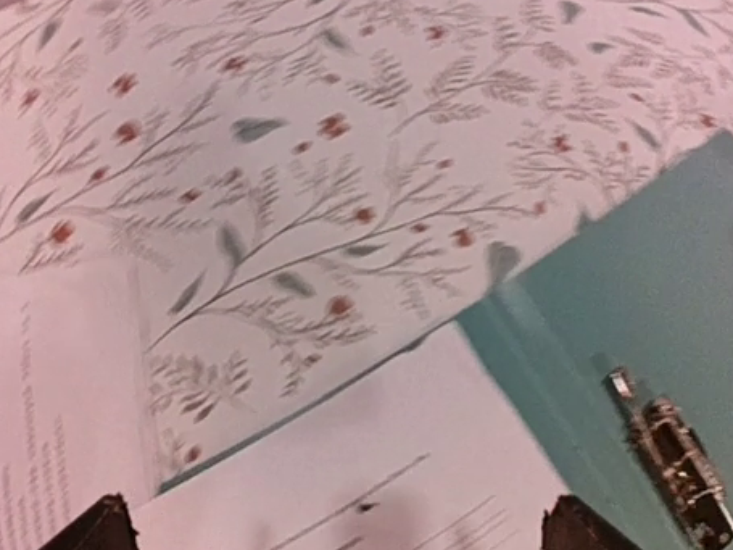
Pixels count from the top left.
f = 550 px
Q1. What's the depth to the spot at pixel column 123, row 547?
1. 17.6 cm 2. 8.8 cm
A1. 2.

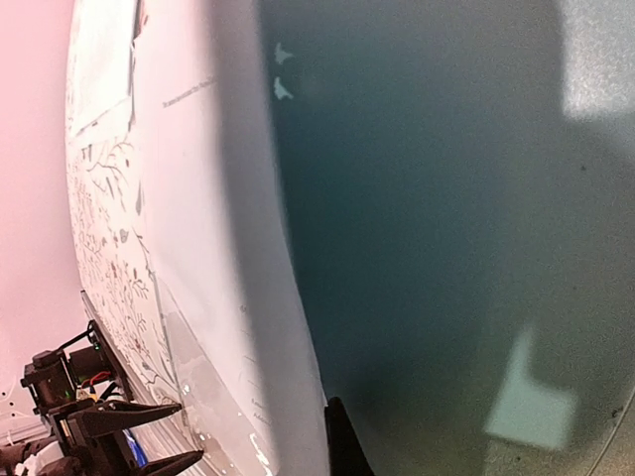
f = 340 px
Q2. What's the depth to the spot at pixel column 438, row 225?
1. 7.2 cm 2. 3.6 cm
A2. 1.

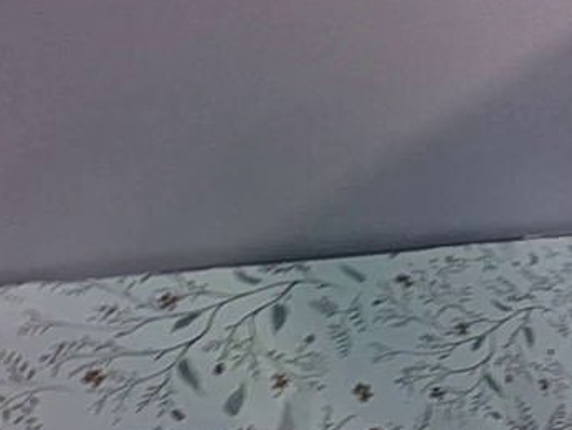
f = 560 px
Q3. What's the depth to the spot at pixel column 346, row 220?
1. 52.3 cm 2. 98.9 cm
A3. 1.

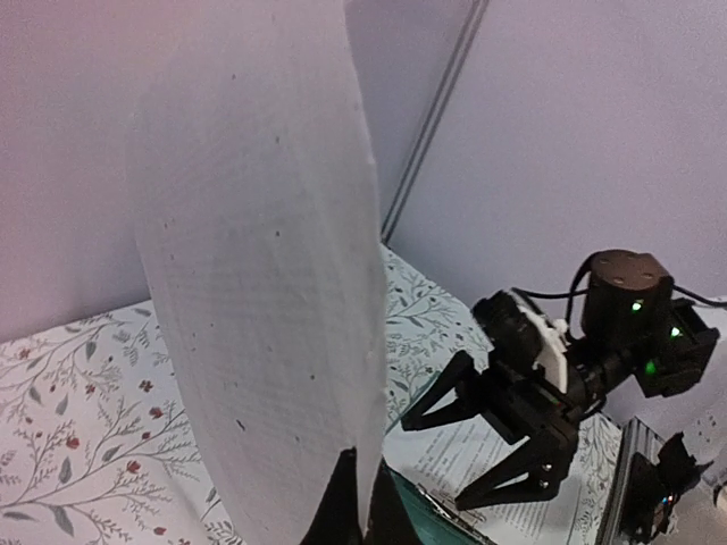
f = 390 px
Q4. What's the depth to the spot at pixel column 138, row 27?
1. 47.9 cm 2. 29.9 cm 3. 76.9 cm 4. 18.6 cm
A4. 2.

